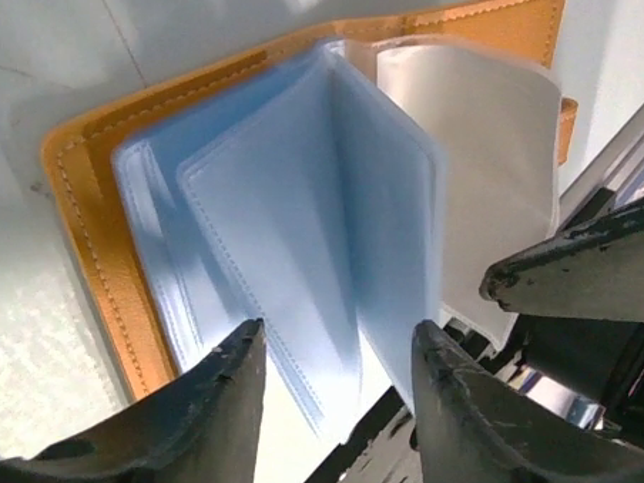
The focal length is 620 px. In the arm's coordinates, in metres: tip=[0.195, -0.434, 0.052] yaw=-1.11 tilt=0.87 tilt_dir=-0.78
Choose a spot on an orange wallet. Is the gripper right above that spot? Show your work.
Orange wallet: at (506, 22)
Going straight down, the gripper lands at: (278, 296)
Error right in the image ≈ 0.132 m
Error up in the image ≈ 0.041 m
Image right, in the arm's axes = (cos(yaw), sin(yaw)) = (cos(-1.11), sin(-1.11)) = (0.445, -0.896)
Image up, in the arm's axes = (-sin(yaw), cos(yaw)) = (0.896, 0.445)
Move = error right × image right + error up × image up = 0.132 × (0.445, -0.896) + 0.041 × (0.896, 0.445) = (0.095, -0.100) m
Goal = tip + move = (0.195, -0.434) + (0.095, -0.100) = (0.290, -0.534) m
Distance to move = √(0.095² + (-0.100)²) = 0.138 m
Lined up (within 0.02 m)? 0.138 ≥ 0.02, so no
